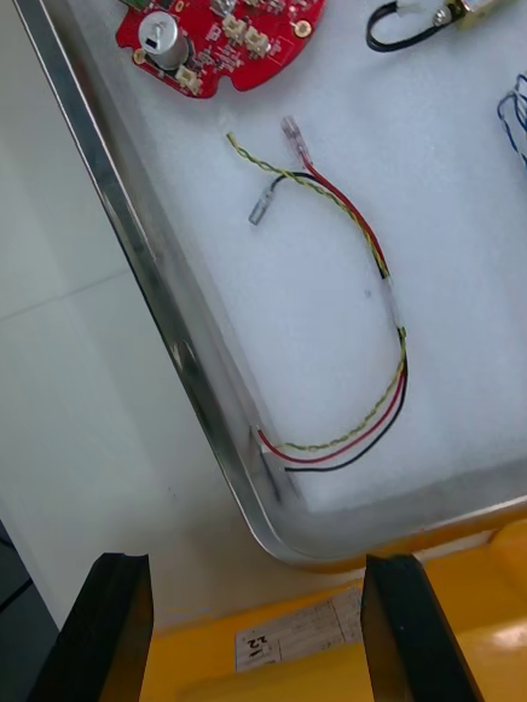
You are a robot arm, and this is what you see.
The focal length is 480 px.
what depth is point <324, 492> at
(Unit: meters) Maybe 0.250 m.
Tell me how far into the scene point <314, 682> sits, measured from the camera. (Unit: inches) 8.2 in or so.
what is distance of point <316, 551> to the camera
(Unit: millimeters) About 241 mm from the camera.
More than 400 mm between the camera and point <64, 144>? No.
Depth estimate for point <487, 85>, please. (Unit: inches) Maybe 7.9 in.
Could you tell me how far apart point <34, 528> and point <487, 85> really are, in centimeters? Looks like 32.6 cm.
